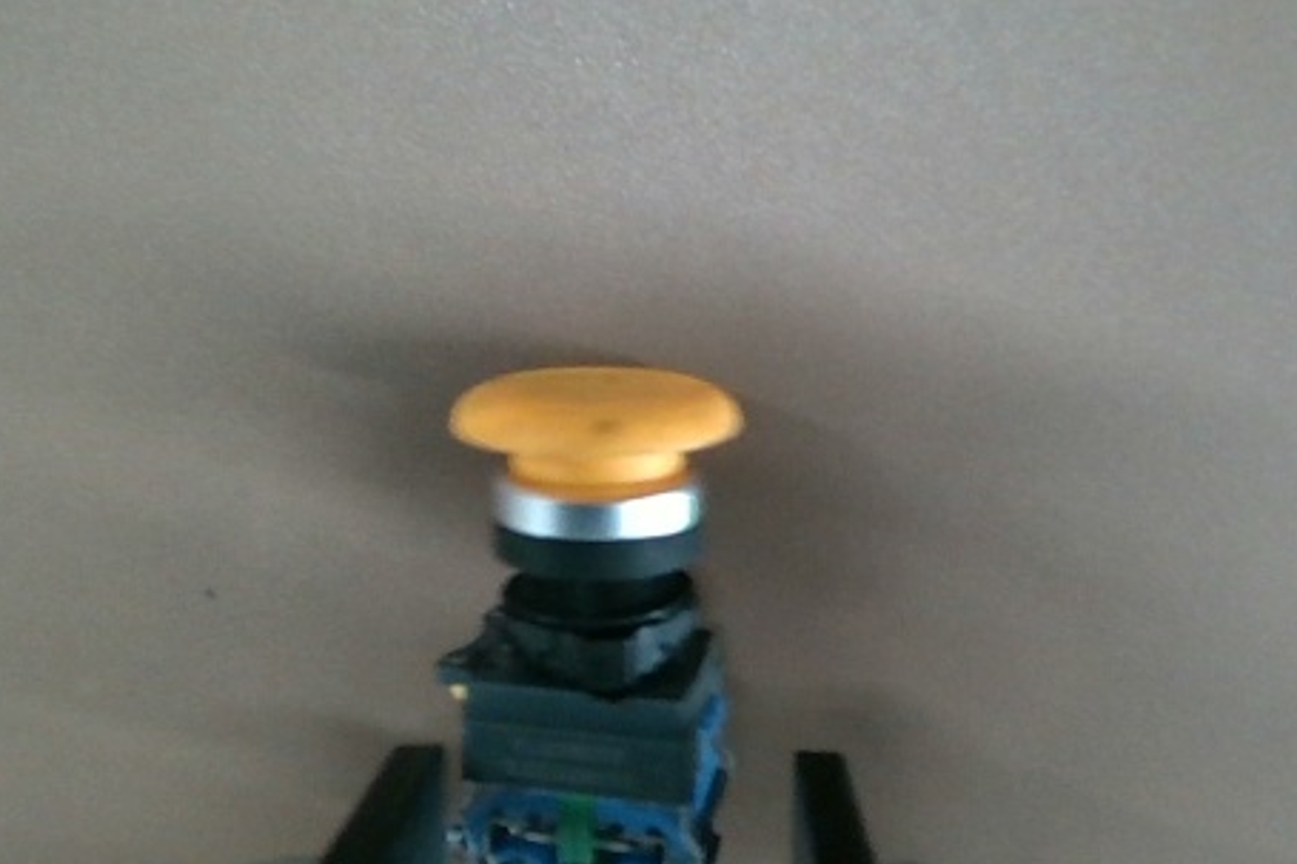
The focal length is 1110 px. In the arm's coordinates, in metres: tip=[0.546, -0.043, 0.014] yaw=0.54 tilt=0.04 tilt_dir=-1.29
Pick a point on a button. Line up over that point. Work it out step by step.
Button: pixel (597, 668)
Spot straight below the gripper: (624, 813)
Offset right in the picture: about -0.003 m
Offset up in the picture: about 0.028 m
Picture right, in the arm's axes = (cos(yaw), sin(yaw)) = (cos(0.54), sin(0.54)) = (0.858, 0.514)
Picture up, in the arm's axes = (-sin(yaw), cos(yaw)) = (-0.514, 0.858)
Move = offset right * picture right + offset up * picture up = -0.003 * (0.858, 0.514) + 0.028 * (-0.514, 0.858) = (-0.017, 0.022) m
Target = tip + move = (0.546, -0.043) + (-0.017, 0.022) = (0.529, -0.021) m
Length of the move = sqrt((-0.017)^2 + 0.022^2) = 0.028 m
Lined up before the move (within 0.02 m)? 0.028 >= 0.02, so no
